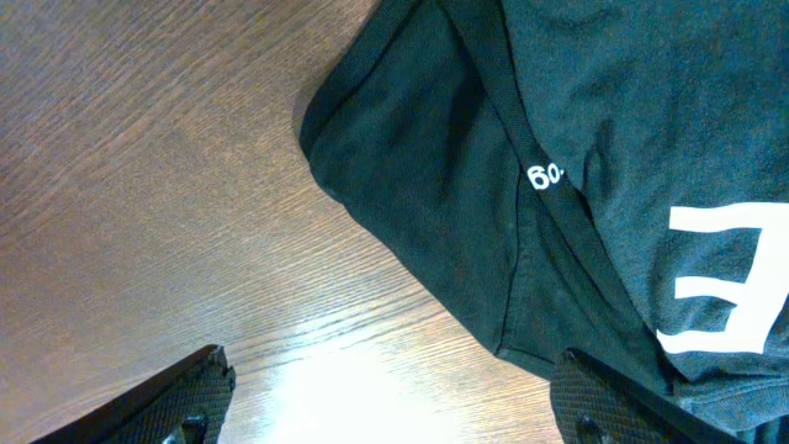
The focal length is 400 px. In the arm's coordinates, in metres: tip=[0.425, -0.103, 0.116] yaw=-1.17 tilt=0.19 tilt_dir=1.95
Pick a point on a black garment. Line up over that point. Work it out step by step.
Black garment: at (494, 185)
Going straight down, the gripper lands at: (434, 202)
Gap right in the image: about 0.027 m
Gap up in the image: about 0.009 m
Image right, in the arm's axes = (cos(yaw), sin(yaw)) = (cos(-1.17), sin(-1.17)) = (0.390, -0.921)
Image up, in the arm's axes = (-sin(yaw), cos(yaw)) = (0.921, 0.390)
Move = gap right * image right + gap up * image up = 0.027 * (0.390, -0.921) + 0.009 * (0.921, 0.390) = (0.019, -0.021) m
Target = tip + move = (0.425, -0.103) + (0.019, -0.021) = (0.444, -0.124) m
Distance to move = sqrt(0.019^2 + (-0.021)^2) = 0.028 m
Already lined up (within 0.02 m)? 0.028 >= 0.02, so no
